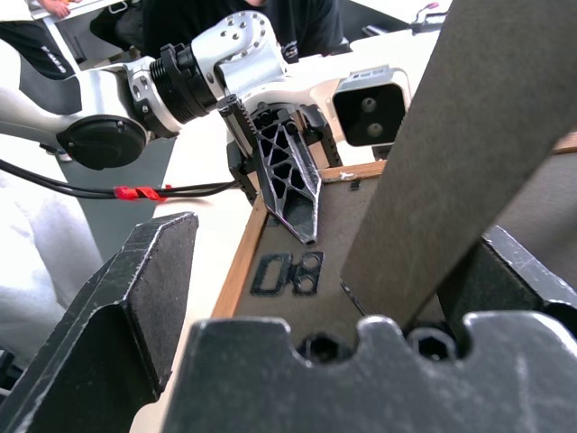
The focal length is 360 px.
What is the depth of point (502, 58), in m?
0.066
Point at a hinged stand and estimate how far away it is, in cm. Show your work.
Location: (450, 154)
Edge pixels: (401, 126), (528, 179)
Apparent span = √((528 - 401)² + (179 - 126)²) = 138 px
Real span ≈ 2.9 cm
Distance = focal length × real span / apparent span = 360 × 2.9 / 138 = 7.6 cm
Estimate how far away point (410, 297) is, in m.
0.085
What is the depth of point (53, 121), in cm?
26.1
